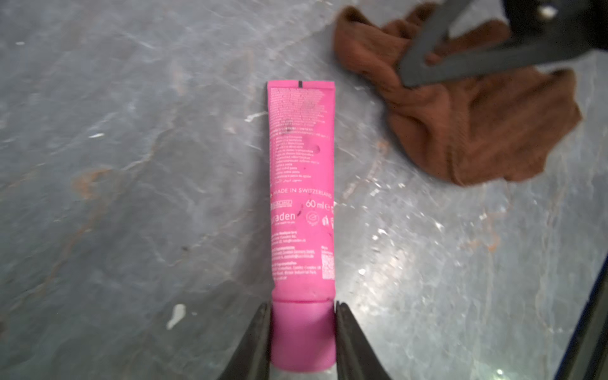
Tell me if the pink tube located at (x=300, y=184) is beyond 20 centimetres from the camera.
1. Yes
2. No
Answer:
2
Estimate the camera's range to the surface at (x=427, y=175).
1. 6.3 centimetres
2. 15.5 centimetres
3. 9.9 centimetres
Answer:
2
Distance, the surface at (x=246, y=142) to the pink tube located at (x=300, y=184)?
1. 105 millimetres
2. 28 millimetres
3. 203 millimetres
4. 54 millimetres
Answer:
4
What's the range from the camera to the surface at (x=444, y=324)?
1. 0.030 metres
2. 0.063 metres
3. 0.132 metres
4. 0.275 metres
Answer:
3
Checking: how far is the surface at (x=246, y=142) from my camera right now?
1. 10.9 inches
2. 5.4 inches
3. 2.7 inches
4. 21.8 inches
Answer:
2
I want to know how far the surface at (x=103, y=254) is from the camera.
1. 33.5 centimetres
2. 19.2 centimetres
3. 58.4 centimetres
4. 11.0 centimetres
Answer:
4
